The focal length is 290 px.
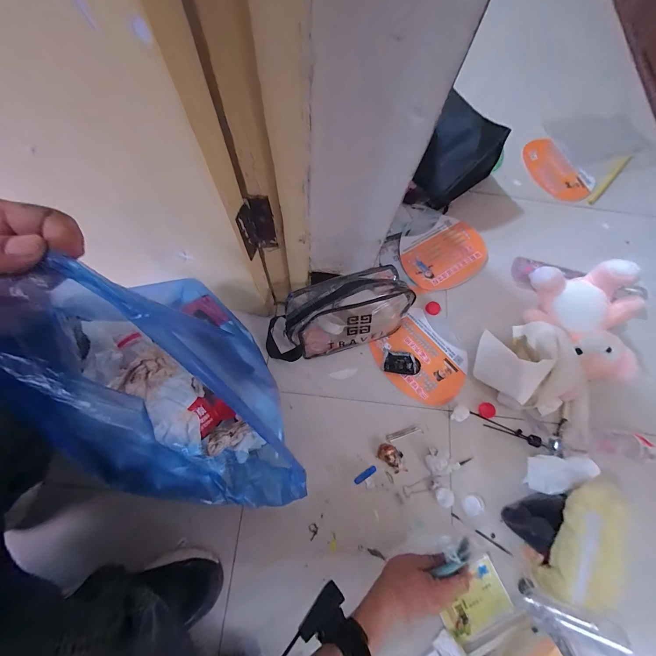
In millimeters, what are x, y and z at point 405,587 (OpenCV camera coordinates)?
(109, 366, 412)

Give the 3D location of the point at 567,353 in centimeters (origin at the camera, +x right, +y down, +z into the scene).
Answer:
(46.7, 5.0, 56.9)

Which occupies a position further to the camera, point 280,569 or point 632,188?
point 632,188

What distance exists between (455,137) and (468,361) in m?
0.49

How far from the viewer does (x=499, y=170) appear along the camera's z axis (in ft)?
2.50

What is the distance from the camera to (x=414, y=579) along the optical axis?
0.42 m

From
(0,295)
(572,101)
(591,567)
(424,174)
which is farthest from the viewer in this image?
(572,101)

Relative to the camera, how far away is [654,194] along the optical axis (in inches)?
28.38

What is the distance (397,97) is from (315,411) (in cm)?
50.8

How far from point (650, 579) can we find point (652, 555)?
0.05 metres

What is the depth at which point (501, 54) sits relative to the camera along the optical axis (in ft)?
2.48

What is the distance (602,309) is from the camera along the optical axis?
581 millimetres

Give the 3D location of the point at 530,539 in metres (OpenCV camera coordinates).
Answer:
(0.351, 0.367, 0.507)

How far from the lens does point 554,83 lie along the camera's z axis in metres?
0.81

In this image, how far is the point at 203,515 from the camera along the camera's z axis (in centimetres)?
51.7

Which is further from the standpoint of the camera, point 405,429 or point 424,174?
point 424,174

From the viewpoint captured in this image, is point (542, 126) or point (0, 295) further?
point (542, 126)

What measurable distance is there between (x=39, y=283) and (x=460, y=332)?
66.2cm

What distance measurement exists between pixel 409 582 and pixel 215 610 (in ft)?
1.03

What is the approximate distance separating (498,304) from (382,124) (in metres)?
0.51

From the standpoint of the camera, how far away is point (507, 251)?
2.279 ft

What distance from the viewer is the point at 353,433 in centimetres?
58.1

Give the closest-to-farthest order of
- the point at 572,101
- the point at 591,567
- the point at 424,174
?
1. the point at 591,567
2. the point at 424,174
3. the point at 572,101
